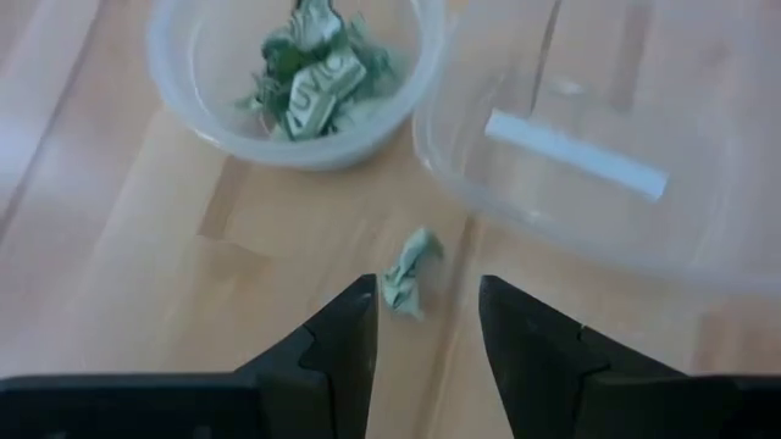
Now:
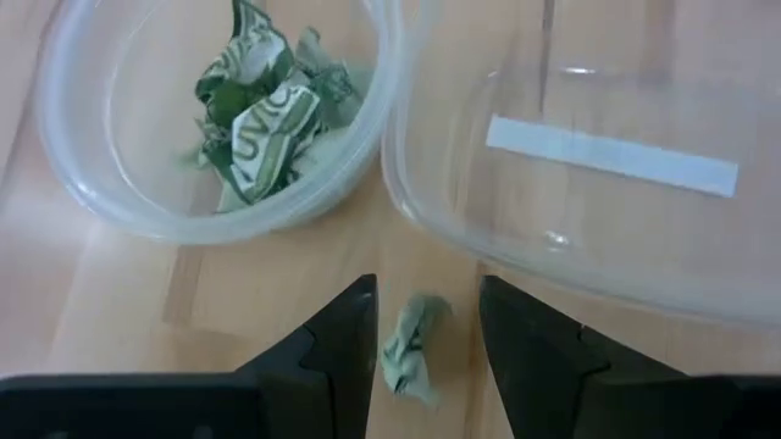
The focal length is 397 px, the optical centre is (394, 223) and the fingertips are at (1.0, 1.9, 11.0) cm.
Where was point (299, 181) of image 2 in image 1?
[337, 134]
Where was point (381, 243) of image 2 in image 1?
[392, 197]
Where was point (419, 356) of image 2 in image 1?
[413, 282]
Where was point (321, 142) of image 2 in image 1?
[359, 106]
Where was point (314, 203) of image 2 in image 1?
[345, 154]
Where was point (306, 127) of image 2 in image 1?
[351, 92]
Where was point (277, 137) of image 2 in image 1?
[327, 96]
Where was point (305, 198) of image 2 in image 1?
[339, 149]
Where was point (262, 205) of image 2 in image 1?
[304, 147]
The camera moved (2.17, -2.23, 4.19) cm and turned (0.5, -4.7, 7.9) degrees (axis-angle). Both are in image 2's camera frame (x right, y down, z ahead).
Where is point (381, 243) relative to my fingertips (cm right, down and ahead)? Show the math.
Match in image 1: (392, 197)
Lens distortion: small
Without the rotation = (392, 197) rotated by (-0.5, 4.7, -7.9) degrees = (421, 199)
Parallax in y = 199 - 243 = -44 px
Pixels from centre = 199 - 223 = -24 px
Depth = (focal length * move down - pixels from centre * move ahead) / parallax = (397 * (-2.23) - (-24) * 4.19) / (-44) = (-885.31 - (-100.56)) / (-44) = -784.75 / (-44) = 17.8 cm
Right of the camera = (x - centre x) * depth / focal length = (381 - 394) * 17.8 / 397 = -0.6 cm
Down from the camera = (y - centre y) * depth / focal length = (243 - 223) * 17.8 / 397 = 0.9 cm
Offset = (right, down, depth) - fingertips = (-0.6, 0.9, 17.8) - (1.0, 1.9, 11.0) = (-1.6, -1.0, 6.8) cm
Between the fingers? no
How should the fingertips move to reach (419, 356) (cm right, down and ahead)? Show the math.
Match in image 1: (413, 282)
Lens distortion: small
Without the rotation = (413, 282) rotated by (-0.5, 4.7, -7.9) degrees = (454, 281)
Parallax in y = 281 - 356 = -75 px
Pixels from centre = 281 - 223 = 58 px
Depth = (focal length * move down - pixels from centre * move ahead) / parallax = (397 * (-2.23) - 58 * 4.19) / (-75) = (-885.31 - 243.02) / (-75) = -1128.33 / (-75) = 15.0 cm
Right of the camera = (x - centre x) * depth / focal length = (419 - 394) * 15.0 / 397 = 0.9 cm
Down from the camera = (y - centre y) * depth / focal length = (356 - 223) * 15.0 / 397 = 5.0 cm
Offset = (right, down, depth) - fingertips = (0.9, 5.0, 15.0) - (1.0, 1.9, 11.0) = (-0.1, 3.1, 4.0) cm
Between the fingers? no
